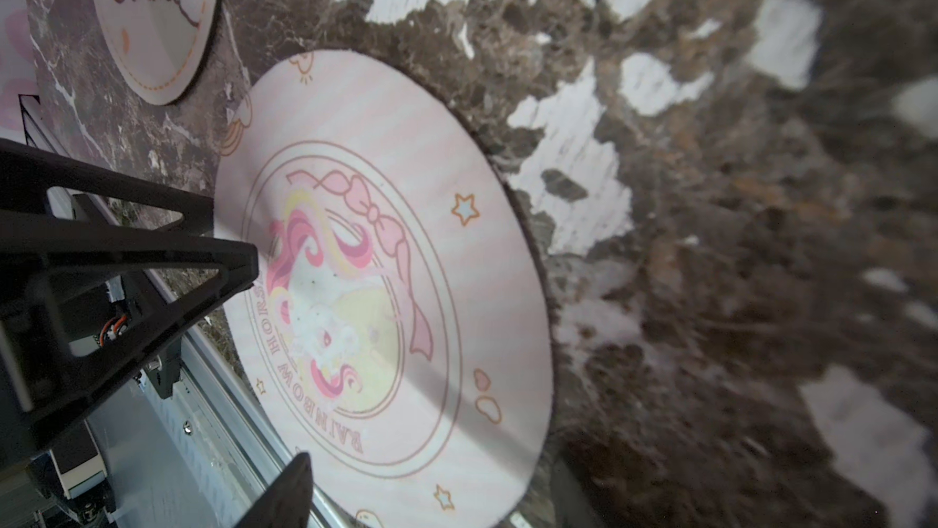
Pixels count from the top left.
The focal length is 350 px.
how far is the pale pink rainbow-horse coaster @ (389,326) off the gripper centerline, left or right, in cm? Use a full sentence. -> The off-center distance of the pale pink rainbow-horse coaster @ (389,326) from the gripper centerline is 1.5 centimeters left.
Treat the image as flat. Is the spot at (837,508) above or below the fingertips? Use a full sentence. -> In the image, the spot at (837,508) is below the fingertips.
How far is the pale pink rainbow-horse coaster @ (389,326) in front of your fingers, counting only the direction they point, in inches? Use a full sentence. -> Along where the gripper points, the separation between its tips and the pale pink rainbow-horse coaster @ (389,326) is 1.4 inches.
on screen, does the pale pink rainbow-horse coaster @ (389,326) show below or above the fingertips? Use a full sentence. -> In the image, the pale pink rainbow-horse coaster @ (389,326) is above the fingertips.
